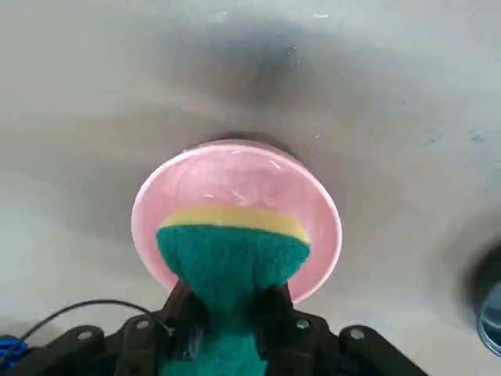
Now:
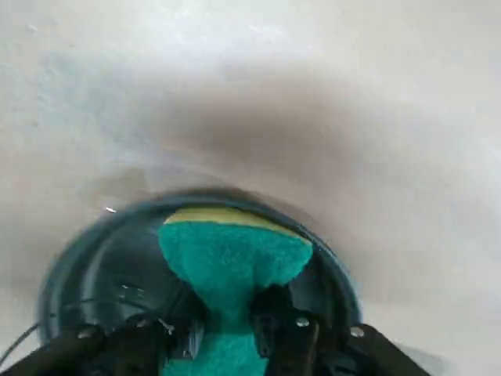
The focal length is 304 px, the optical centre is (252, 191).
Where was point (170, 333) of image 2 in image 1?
on the gripper
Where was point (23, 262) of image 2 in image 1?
[440, 254]
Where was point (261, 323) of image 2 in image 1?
on the gripper
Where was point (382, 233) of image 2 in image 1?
out of view
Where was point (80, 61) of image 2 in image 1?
out of view
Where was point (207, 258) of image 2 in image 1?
moved
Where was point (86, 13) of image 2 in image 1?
out of view
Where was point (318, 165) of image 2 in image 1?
out of view
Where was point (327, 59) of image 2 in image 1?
out of view
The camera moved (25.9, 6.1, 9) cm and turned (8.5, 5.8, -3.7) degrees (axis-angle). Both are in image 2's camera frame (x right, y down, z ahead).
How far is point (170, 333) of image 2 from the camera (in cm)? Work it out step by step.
In image 1: it moves with the camera, so can't triangulate
Depth ≈ 10.5 cm
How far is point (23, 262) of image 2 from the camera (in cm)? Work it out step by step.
In image 1: (440, 254)
Lens distortion: small
Corrected for the turn = (440, 254) rotated by (-8.5, -5.8, 3.7) degrees = (401, 309)
Disparity in x = 401 - 23 = 378 px
Pixels from centre = 401 - 252 = 149 px
Depth = (focal length * move right - pixels from centre * move ahead) / disparity = (304 * 25.9 - 149 * 9) / 378 = (7873.6 - 1341) / 378 = 6532.6 / 378 = 17.3 cm
